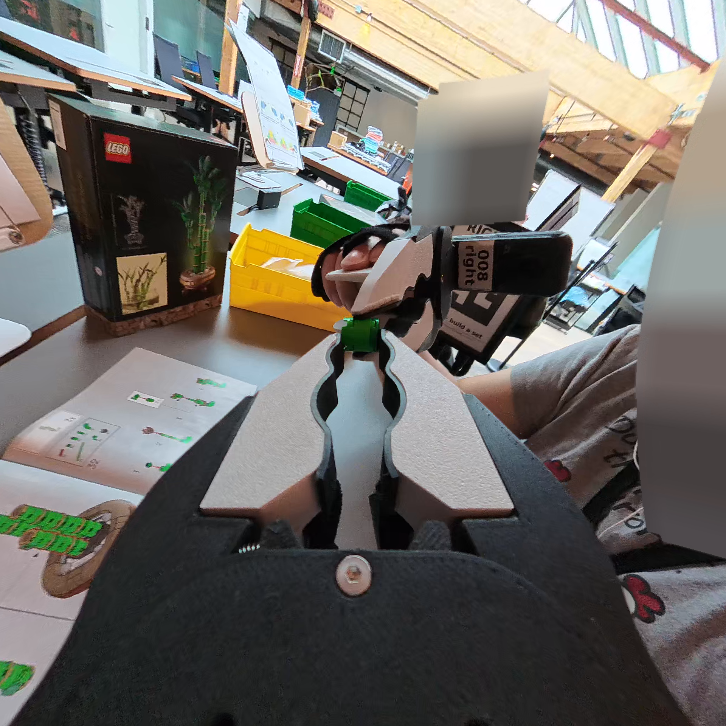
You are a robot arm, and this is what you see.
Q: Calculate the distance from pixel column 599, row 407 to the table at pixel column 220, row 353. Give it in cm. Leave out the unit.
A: 52.7
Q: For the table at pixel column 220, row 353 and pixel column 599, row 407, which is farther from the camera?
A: table at pixel column 220, row 353
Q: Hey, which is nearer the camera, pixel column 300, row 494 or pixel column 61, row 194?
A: pixel column 300, row 494
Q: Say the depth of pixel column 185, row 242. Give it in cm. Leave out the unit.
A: 44.5
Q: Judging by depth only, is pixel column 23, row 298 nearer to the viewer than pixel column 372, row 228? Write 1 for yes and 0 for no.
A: 0
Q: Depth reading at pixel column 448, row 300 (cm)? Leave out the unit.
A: 25.6
